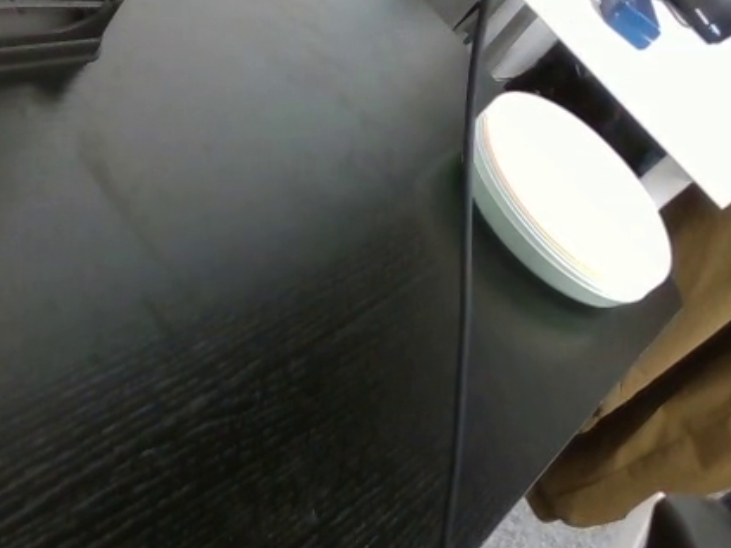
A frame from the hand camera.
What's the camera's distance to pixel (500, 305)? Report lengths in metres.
0.712 m or so.
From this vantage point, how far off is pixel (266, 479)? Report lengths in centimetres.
It's about 46.2 cm away.
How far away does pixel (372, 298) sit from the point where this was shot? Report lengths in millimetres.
It's 613 mm away.
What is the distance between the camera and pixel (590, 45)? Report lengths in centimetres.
Roughly 119.5 cm.
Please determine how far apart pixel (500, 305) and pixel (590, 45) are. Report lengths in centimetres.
I get 57.9 cm.
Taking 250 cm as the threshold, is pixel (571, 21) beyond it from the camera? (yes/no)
No
